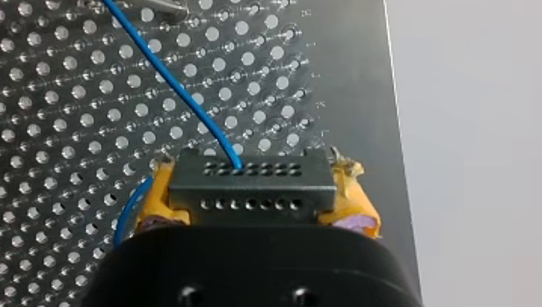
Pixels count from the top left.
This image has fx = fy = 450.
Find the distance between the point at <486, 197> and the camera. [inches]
13.2in
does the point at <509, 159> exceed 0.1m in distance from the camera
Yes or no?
Yes
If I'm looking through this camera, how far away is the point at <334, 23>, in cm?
29.8cm
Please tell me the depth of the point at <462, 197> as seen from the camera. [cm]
33.6cm
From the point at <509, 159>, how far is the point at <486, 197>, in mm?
31mm
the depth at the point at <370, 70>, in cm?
30.5cm
